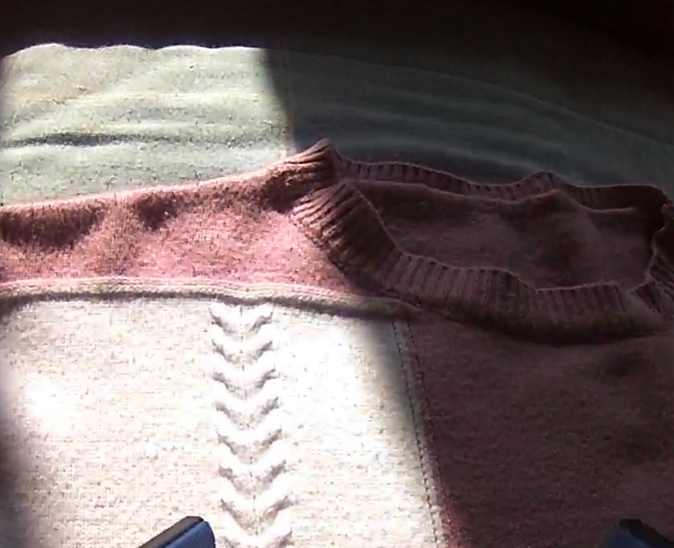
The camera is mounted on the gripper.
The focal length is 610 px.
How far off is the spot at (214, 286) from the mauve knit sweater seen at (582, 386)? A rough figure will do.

142 millimetres

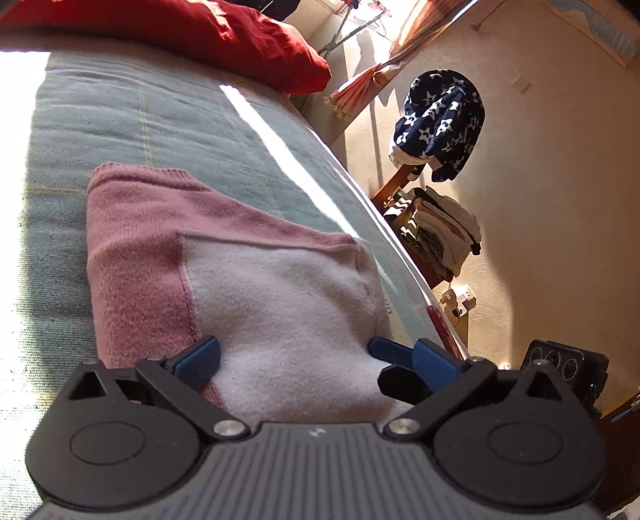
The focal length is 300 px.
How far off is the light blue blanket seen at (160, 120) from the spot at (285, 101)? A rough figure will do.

499 millimetres

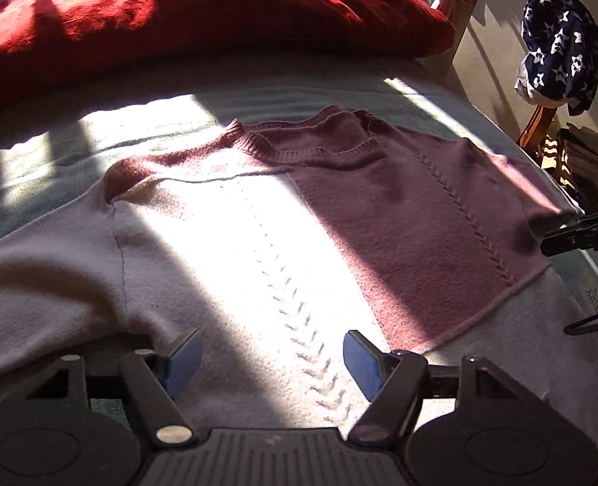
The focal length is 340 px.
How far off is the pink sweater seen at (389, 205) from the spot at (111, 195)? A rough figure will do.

258 millimetres

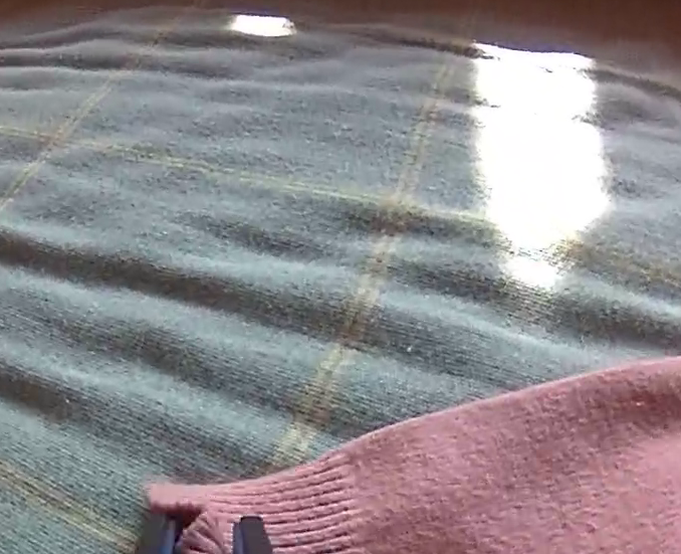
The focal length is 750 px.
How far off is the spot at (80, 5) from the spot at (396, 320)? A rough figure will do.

336 millimetres

